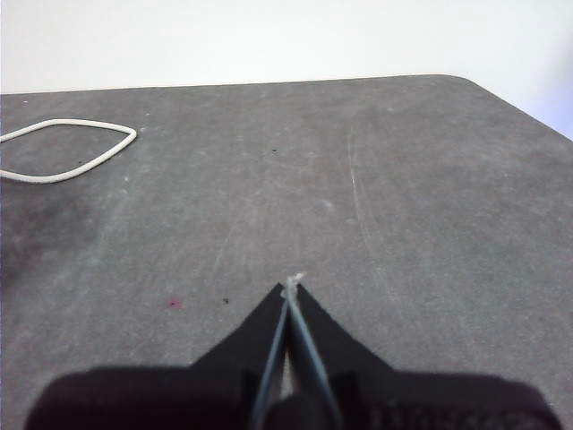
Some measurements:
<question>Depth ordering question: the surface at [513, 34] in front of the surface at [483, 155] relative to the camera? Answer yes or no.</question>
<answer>no</answer>
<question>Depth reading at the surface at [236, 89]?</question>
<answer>71 cm from the camera.</answer>
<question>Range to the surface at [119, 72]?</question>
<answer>Approximately 69 cm.</answer>
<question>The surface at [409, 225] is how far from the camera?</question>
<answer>Its depth is about 36 cm.</answer>
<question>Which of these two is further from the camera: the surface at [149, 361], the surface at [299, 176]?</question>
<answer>Probably the surface at [299, 176].</answer>
